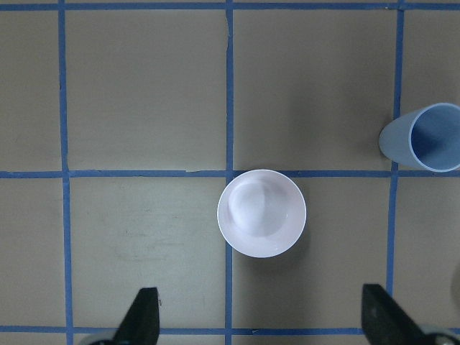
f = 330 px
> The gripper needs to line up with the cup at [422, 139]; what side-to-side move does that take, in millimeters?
250 right
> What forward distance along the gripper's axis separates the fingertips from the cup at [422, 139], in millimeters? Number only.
314
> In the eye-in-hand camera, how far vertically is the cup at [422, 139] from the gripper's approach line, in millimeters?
70 up
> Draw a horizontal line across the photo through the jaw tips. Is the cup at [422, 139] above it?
yes
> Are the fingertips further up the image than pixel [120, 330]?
yes
